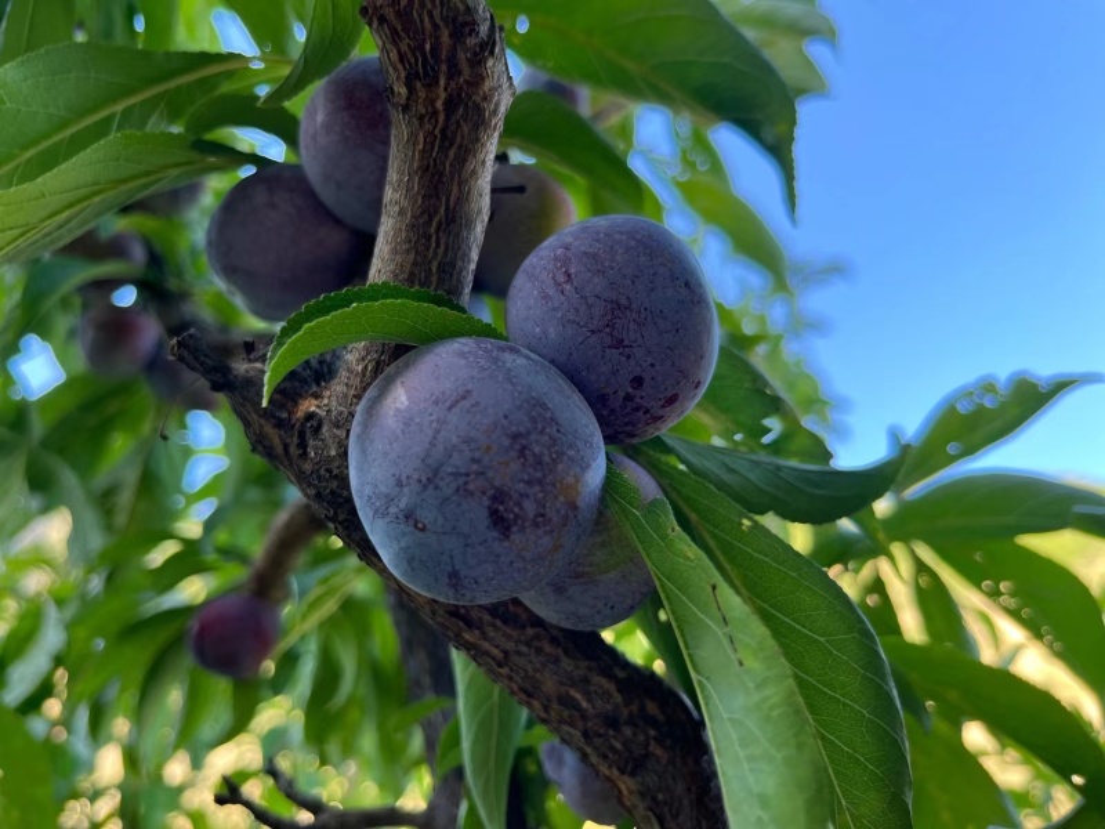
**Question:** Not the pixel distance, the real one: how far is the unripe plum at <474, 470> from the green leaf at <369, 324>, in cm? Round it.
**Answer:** 4 cm

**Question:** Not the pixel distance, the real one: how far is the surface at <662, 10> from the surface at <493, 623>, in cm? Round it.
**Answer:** 16 cm

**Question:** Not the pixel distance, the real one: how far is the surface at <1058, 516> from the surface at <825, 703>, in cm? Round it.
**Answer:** 15 cm

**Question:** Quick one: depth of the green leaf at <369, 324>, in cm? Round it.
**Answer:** 26 cm

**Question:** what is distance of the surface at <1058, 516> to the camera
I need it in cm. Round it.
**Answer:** 38 cm

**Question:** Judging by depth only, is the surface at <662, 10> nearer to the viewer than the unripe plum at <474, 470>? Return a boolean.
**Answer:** False

